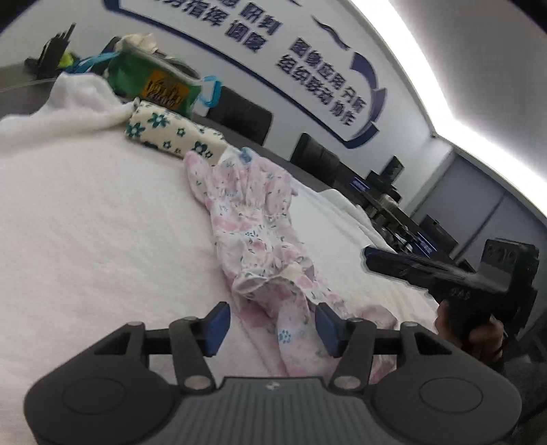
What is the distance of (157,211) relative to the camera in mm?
246

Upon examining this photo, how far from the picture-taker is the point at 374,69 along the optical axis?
2.577m

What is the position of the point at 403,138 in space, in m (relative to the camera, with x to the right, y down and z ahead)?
(2.172, -1.841, 3.570)

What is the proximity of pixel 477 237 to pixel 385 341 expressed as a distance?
4.650m

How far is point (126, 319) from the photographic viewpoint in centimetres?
13.5

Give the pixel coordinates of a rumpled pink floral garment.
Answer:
(260,246)

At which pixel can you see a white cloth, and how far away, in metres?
[89, 233], 0.163 metres

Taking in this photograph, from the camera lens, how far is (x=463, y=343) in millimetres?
189

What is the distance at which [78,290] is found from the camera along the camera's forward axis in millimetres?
124

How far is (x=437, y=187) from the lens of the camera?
389.9 centimetres

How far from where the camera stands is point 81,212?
6.72 inches

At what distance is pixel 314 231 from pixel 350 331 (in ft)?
1.427

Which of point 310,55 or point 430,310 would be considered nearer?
point 430,310

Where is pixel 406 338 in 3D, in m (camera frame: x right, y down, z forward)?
(0.049, 0.033, 0.080)

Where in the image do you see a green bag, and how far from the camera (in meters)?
(154, 82), 0.516 meters

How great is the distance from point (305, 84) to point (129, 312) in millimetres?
3100

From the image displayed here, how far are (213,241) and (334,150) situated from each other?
3.481 m

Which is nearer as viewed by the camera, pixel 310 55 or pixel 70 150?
pixel 70 150

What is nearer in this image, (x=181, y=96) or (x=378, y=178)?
(x=181, y=96)

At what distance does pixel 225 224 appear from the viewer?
0.273 metres
